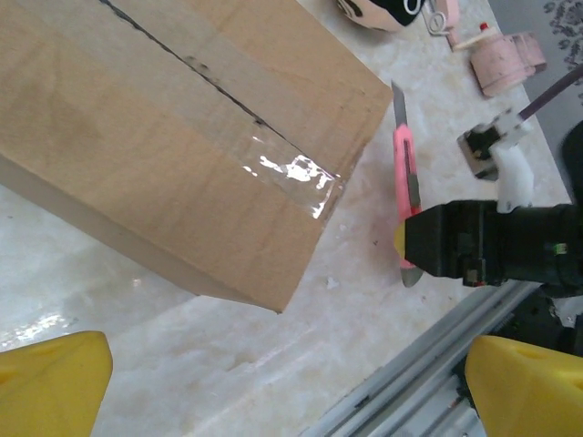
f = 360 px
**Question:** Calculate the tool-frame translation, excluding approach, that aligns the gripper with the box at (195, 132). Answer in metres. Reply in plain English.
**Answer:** The sideways and vertical offset from the gripper's axis to the box at (195, 132) is 0.037 metres to the left and 0.042 metres up.

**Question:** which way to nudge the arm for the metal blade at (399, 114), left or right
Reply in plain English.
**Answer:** Horizontally, the metal blade at (399, 114) is offset from the gripper to the right.

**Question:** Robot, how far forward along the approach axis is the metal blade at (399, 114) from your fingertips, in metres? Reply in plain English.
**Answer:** In the gripper's forward direction, the gap from the tips to the metal blade at (399, 114) measures 0.353 metres.

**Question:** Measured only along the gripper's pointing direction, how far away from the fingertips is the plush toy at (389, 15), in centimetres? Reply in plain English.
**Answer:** The fingertips would draw even with the plush toy at (389, 15) after a forward move of 35.4 centimetres.

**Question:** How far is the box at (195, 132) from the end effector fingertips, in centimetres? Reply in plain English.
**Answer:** Measured from the fingertips, the box at (195, 132) is 9.2 centimetres away.

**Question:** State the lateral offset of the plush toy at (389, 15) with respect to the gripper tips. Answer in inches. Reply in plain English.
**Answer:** The lateral shift required before the jaws line up with the plush toy at (389, 15) is 4.1 inches to the right.

